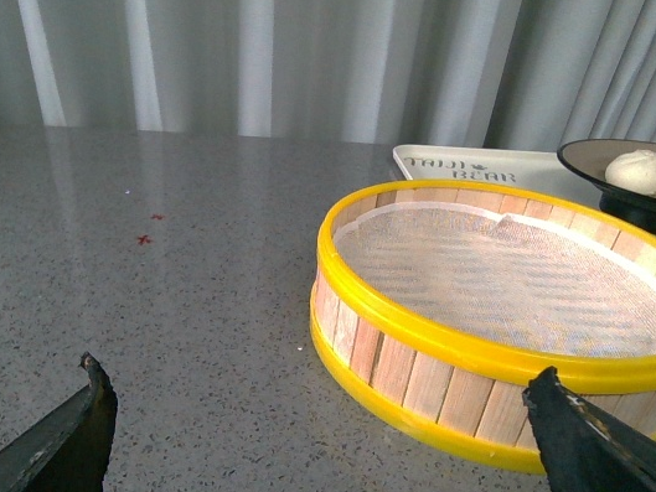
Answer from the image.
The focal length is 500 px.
The gripper needs to line up with the yellow-rimmed wooden steamer basket at <460, 357>; what side-to-side move does that take (inches)? Return JSON. Use signs: + is right. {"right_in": 2.9}
